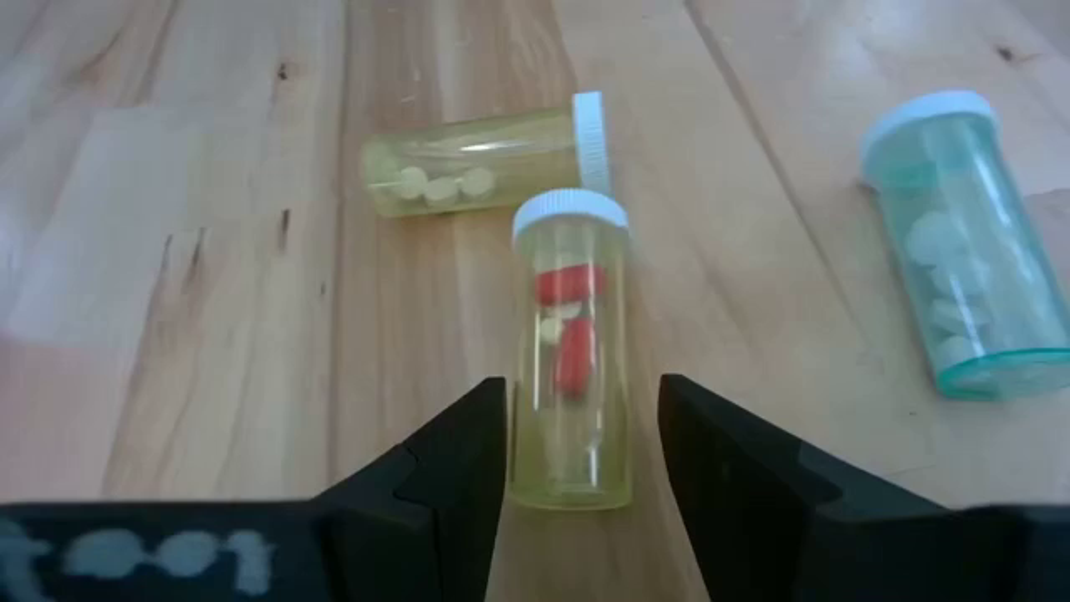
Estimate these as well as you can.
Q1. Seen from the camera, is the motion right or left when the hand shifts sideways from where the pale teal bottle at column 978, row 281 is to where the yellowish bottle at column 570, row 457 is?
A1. left

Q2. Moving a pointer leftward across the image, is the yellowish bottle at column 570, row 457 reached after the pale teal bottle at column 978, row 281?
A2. yes

